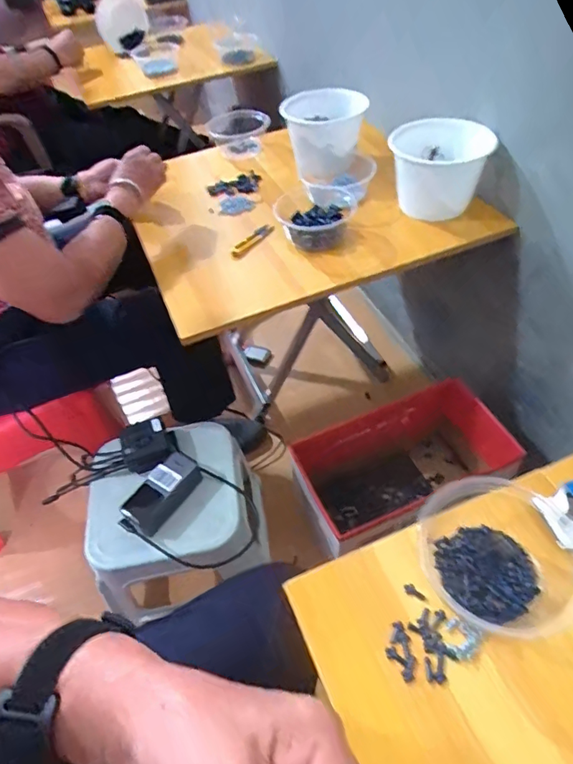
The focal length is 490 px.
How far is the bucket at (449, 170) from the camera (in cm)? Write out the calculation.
Opposite edges: (387, 141), (499, 141)
Real size ≈ 19.9 cm
Size in the image = 499 − 387 = 112 px
Depth = focal length × real size / size in the image = 490 × 19.9 / 112 = 87.1 cm
